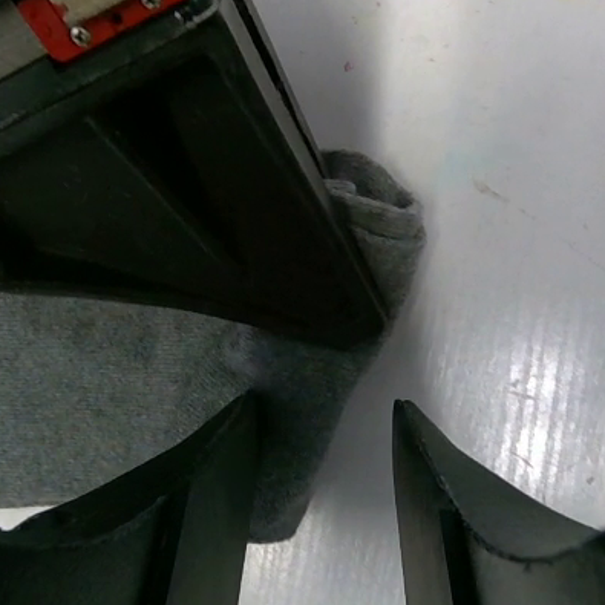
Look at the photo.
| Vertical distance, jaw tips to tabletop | 1.7 cm |
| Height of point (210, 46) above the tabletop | 8.2 cm |
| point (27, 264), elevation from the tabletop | 5.9 cm |
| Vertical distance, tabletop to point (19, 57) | 9.0 cm |
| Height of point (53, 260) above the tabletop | 5.6 cm |
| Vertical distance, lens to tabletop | 16.3 cm |
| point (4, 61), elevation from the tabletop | 9.0 cm |
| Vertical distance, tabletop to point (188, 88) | 7.4 cm |
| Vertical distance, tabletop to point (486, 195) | 0.0 cm |
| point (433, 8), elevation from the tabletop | 0.0 cm |
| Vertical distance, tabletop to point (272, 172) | 5.7 cm |
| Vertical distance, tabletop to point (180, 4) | 8.9 cm |
